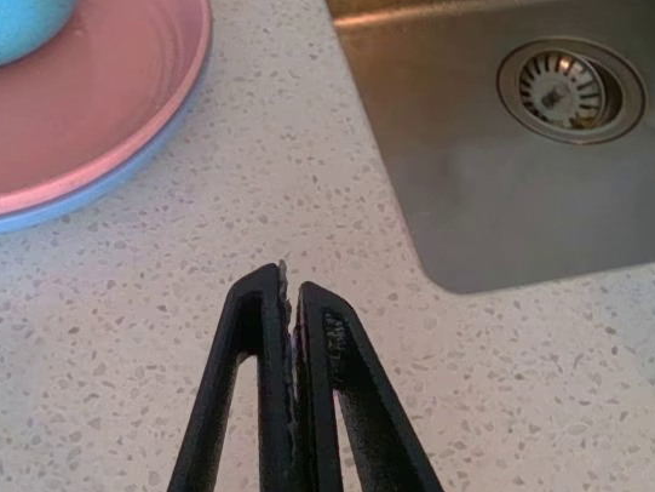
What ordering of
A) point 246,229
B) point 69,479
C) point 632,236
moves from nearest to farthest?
point 69,479, point 246,229, point 632,236

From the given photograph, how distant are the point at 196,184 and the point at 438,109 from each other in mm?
347

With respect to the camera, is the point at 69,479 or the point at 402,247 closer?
the point at 69,479

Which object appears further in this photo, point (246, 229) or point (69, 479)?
point (246, 229)

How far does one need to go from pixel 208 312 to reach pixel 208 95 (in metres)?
0.11

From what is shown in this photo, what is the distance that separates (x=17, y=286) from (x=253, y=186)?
106 millimetres

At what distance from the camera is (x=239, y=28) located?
38.6cm

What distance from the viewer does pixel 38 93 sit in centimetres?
35.6

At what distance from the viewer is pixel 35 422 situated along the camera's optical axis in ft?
0.87

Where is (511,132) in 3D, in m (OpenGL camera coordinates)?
(0.134, 0.083, -0.632)

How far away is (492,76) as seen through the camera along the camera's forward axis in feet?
2.19

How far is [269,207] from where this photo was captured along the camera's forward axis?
1.079 feet

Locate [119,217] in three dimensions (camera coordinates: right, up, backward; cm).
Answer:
(-8.7, 1.2, -32.0)

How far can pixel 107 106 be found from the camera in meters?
0.34

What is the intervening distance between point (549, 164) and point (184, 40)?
0.35 meters

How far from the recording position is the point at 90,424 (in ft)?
0.88

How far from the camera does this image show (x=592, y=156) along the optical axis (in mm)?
625

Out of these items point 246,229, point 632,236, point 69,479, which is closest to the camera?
point 69,479

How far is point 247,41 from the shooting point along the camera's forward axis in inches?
15.02

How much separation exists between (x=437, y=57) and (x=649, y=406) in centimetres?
44.1

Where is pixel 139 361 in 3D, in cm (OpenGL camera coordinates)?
(-7.0, -4.3, -28.4)

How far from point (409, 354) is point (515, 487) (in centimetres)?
5.9
